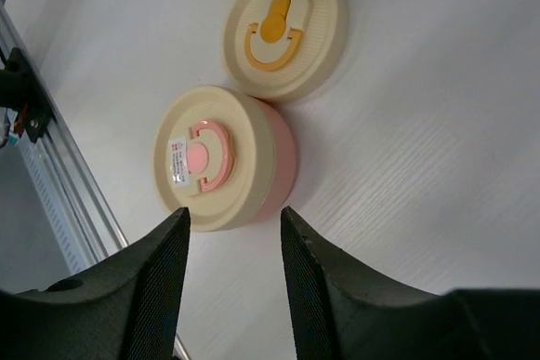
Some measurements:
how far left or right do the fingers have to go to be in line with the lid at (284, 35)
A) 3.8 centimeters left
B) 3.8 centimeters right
B
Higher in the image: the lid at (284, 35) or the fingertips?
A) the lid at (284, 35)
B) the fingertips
A
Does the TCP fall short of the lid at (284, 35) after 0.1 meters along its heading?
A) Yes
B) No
A
